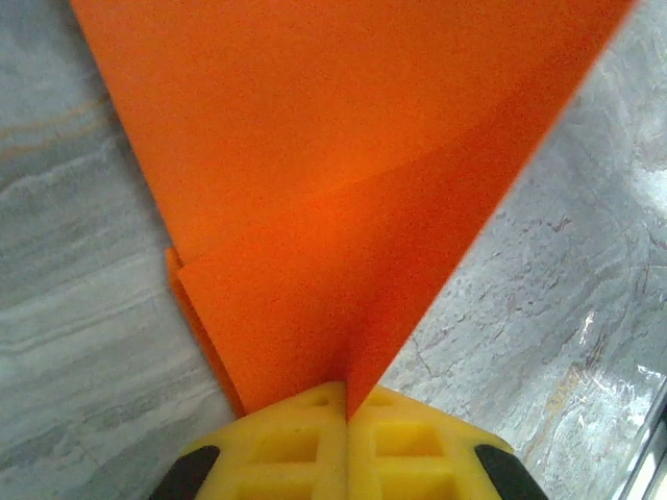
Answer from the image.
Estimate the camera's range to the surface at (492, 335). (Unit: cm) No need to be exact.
13cm
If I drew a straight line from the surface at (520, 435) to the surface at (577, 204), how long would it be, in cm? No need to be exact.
9cm
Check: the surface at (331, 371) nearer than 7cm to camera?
No
